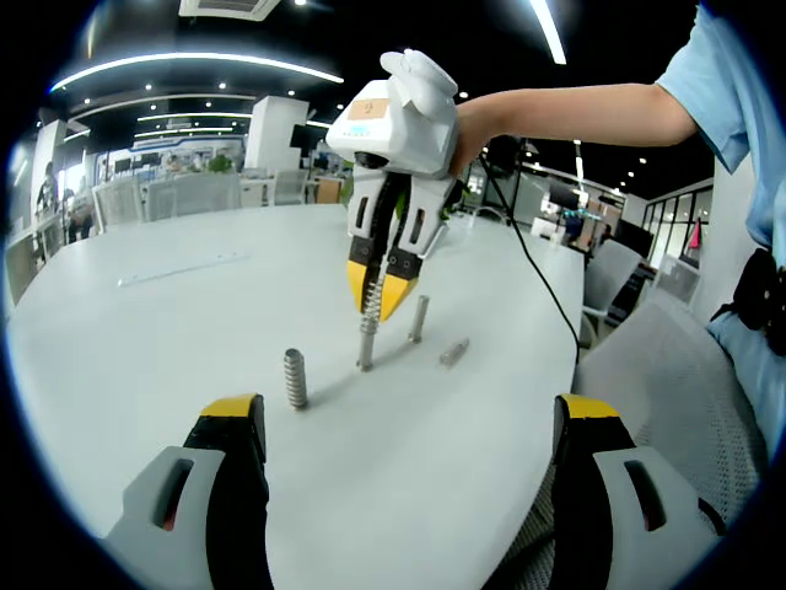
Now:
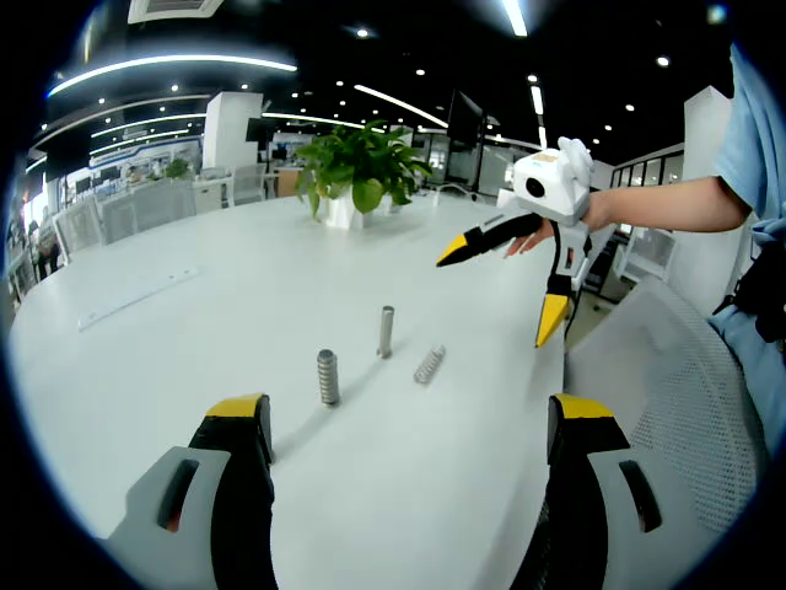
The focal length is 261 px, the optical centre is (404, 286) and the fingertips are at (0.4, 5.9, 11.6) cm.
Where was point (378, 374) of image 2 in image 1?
[406, 357]
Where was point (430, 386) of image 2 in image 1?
[452, 370]
